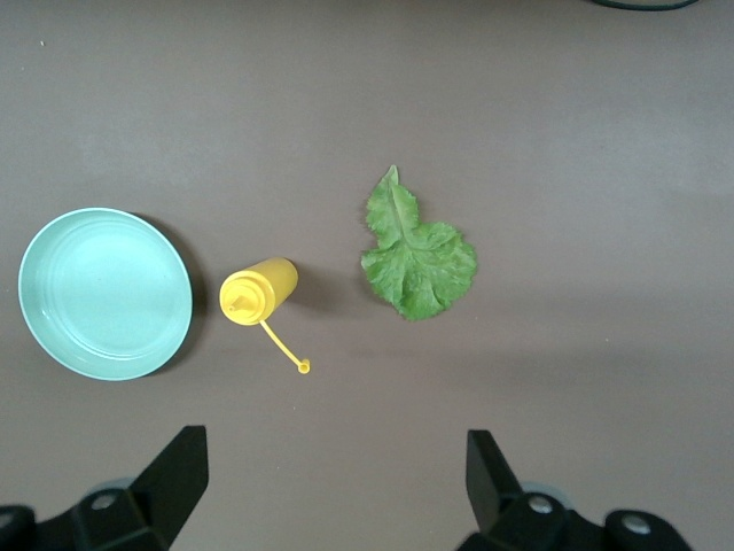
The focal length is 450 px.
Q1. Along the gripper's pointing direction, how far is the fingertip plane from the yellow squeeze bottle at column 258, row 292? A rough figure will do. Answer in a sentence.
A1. Moving straight along its axis, the tool tip reaches the level of the yellow squeeze bottle at column 258, row 292 after 21 centimeters.

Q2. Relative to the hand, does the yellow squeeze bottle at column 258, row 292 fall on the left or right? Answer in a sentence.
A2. Relative to the gripper, the yellow squeeze bottle at column 258, row 292 is on the left.

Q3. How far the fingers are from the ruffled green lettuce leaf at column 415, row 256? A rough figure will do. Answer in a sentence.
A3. The distance from the fingertips to the ruffled green lettuce leaf at column 415, row 256 is 35 centimeters.

